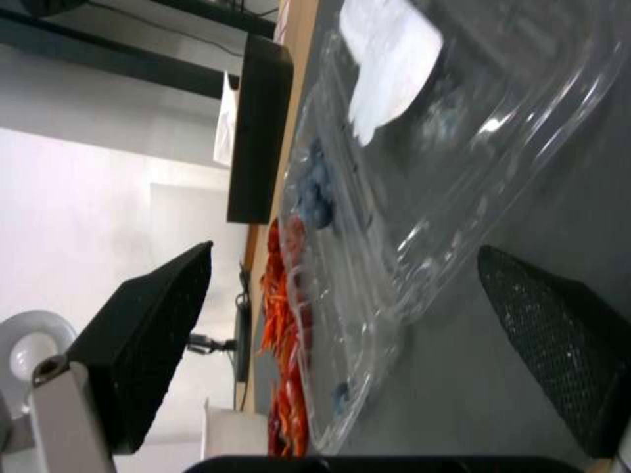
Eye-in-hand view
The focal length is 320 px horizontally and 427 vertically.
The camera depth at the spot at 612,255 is 85 millimetres.
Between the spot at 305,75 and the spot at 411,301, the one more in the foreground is the spot at 411,301.
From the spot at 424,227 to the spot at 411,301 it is 30 millimetres.
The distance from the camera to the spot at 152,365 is 83 millimetres.
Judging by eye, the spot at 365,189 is 227 millimetres from the camera.
